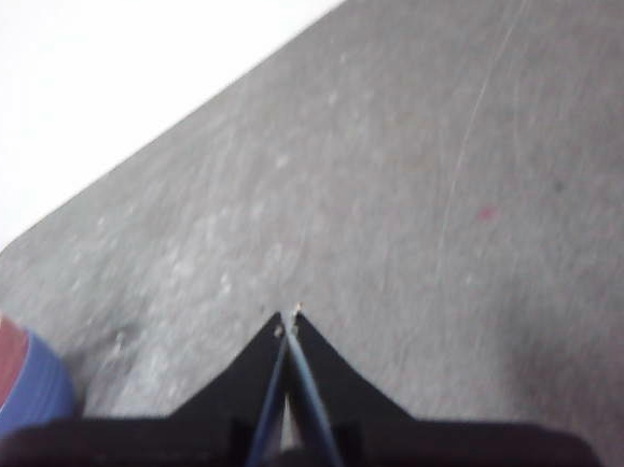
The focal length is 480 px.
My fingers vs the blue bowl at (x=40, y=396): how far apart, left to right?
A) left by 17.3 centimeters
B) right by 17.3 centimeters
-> A
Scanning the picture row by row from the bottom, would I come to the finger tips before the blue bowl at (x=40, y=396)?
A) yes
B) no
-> B
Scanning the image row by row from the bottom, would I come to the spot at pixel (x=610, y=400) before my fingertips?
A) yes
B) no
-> A
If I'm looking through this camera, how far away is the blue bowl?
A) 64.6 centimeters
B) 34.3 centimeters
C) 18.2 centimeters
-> B
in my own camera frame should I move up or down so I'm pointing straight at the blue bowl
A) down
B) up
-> A
